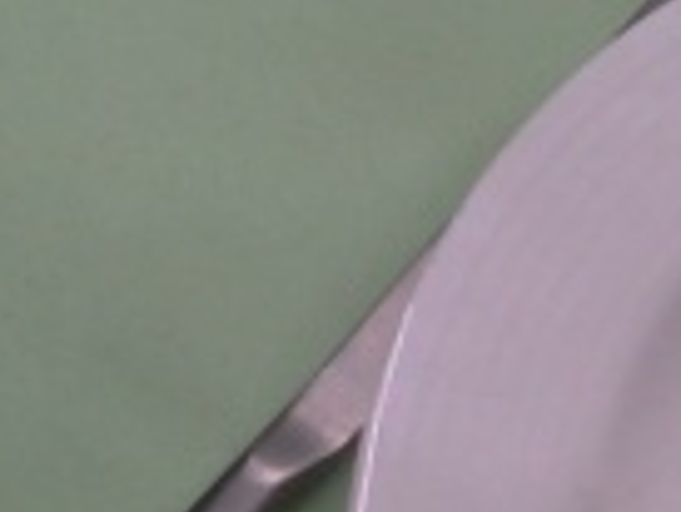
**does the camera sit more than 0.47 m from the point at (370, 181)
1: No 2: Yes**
1

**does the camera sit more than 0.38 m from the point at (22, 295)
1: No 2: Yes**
1

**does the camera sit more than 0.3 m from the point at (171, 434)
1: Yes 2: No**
2

